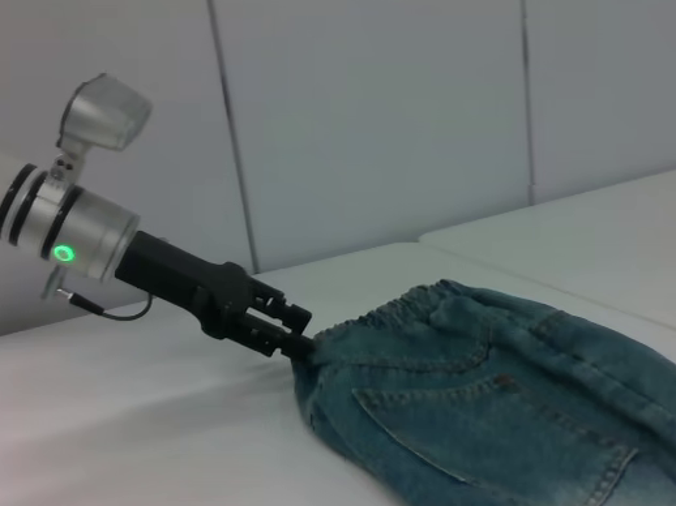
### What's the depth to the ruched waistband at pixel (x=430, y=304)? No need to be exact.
62 cm.

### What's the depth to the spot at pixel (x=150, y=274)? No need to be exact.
55 cm.

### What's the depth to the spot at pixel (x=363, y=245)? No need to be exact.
95 cm.

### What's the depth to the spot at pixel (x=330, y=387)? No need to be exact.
52 cm.

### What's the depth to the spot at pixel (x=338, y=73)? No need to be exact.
89 cm.

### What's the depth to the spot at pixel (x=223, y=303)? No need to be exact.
56 cm.

